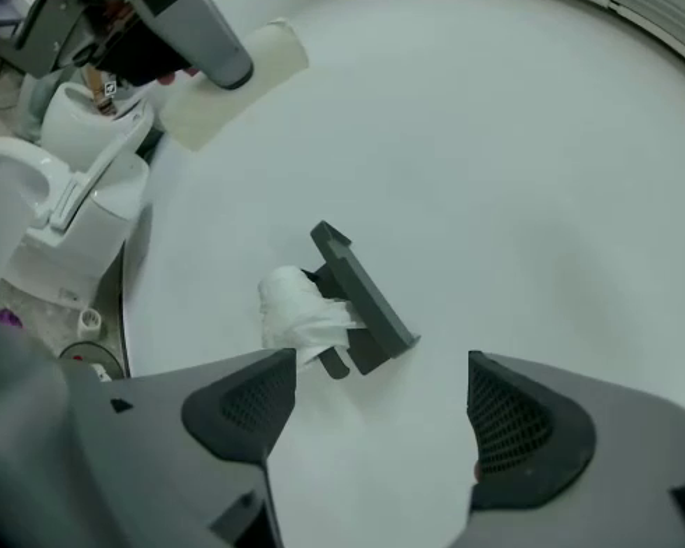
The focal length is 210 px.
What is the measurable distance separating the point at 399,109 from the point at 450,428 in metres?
0.537

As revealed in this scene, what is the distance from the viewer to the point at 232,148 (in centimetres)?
57.8

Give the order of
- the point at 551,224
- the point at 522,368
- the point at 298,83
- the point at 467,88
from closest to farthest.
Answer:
the point at 522,368
the point at 551,224
the point at 467,88
the point at 298,83

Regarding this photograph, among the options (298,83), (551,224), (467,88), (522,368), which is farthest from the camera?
(298,83)

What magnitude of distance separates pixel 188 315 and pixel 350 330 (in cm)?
46.2

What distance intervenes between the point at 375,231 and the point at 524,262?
21.4 centimetres

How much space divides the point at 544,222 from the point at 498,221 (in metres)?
0.067

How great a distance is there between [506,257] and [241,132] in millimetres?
795

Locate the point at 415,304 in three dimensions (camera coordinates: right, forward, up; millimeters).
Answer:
(95, 266, -41)

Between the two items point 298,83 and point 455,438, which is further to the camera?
point 298,83

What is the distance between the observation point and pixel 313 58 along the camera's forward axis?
1.762ft

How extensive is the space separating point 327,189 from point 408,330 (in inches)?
10.82

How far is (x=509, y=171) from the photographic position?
224 millimetres

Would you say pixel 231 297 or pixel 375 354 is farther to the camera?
pixel 231 297

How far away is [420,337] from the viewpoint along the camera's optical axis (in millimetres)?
255

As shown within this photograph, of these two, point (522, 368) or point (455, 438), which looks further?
point (455, 438)

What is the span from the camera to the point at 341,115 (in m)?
0.395

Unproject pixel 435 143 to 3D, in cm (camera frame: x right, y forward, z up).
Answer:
(14.8, 28.4, 21.5)

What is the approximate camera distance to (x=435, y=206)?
0.890ft

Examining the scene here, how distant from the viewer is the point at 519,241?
0.212 meters

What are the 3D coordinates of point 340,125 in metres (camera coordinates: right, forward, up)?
(-0.015, 0.390, 0.317)

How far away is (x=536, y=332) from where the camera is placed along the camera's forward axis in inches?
7.51

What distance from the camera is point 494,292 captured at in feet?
0.727
